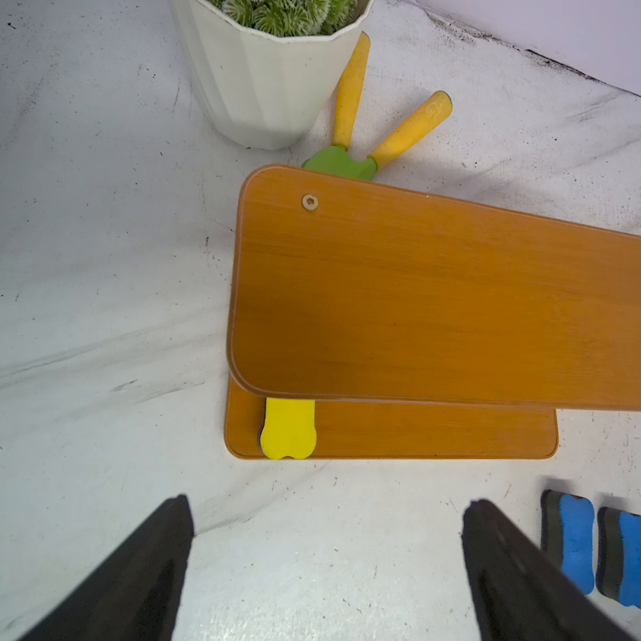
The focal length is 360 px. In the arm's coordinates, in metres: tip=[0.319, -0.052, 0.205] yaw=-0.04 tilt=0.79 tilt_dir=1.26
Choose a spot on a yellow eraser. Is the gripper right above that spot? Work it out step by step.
Yellow eraser: pixel (289, 428)
Going straight down, the gripper lands at: (265, 460)
Error right in the picture ~ 0.012 m
Error up in the picture ~ 0.022 m
Picture right, in the arm's axes = (cos(yaw), sin(yaw)) = (cos(-0.04), sin(-0.04)) = (0.999, -0.040)
Picture up, in the arm's axes = (-sin(yaw), cos(yaw)) = (0.040, 0.999)
Move = error right * picture right + error up * picture up = 0.012 * (0.999, -0.040) + 0.022 * (0.040, 0.999) = (0.013, 0.021) m
New position = tip + move = (0.319, -0.052) + (0.013, 0.021) = (0.332, -0.031) m
Length of the move = sqrt(0.013**2 + 0.021**2) = 0.025 m
Lined up (within 0.02 m)? 0.025 >= 0.02, so no
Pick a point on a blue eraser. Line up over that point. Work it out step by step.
Blue eraser: pixel (624, 530)
Going straight down, the gripper lands at: (265, 460)
Error right in the picture ~ 0.317 m
Error up in the picture ~ -0.060 m
Picture right, in the arm's axes = (cos(yaw), sin(yaw)) = (cos(-0.04), sin(-0.04)) = (0.999, -0.040)
Picture up, in the arm's axes = (-sin(yaw), cos(yaw)) = (0.040, 0.999)
Move = error right * picture right + error up * picture up = 0.317 * (0.999, -0.040) + (-0.060) * (0.040, 0.999) = (0.314, -0.073) m
New position = tip + move = (0.319, -0.052) + (0.314, -0.073) = (0.633, -0.125) m
Length of the move = sqrt(0.314**2 + (-0.073)**2) = 0.322 m
Lined up before the move (within 0.02 m)? 0.322 >= 0.02, so no
